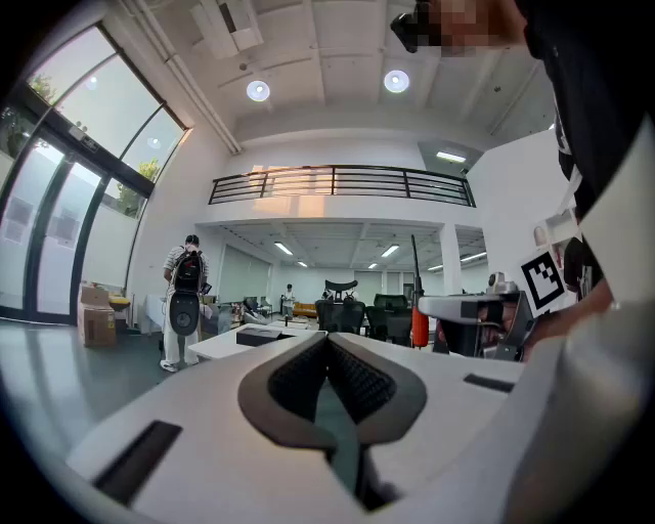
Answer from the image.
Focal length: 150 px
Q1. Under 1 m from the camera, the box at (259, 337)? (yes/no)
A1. Yes.

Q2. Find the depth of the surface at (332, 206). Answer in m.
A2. Approximately 2.70 m.

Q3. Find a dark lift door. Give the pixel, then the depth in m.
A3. I can't tell, because I don't see any dark lift door.

